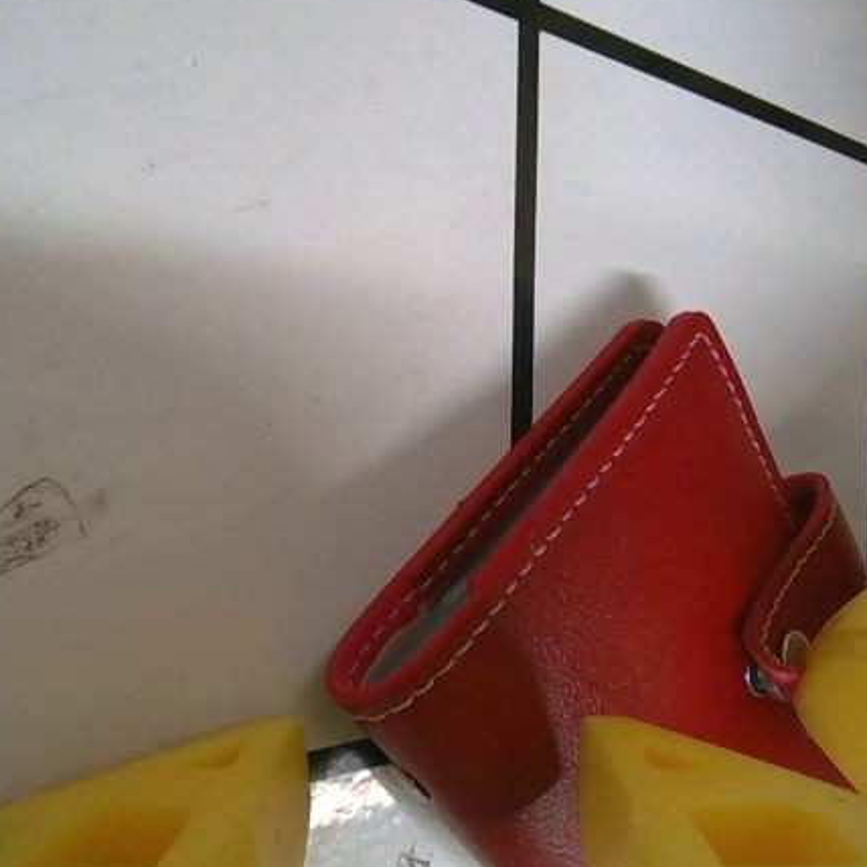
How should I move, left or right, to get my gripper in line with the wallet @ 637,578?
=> right
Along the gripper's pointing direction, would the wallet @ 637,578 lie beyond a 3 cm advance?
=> nope
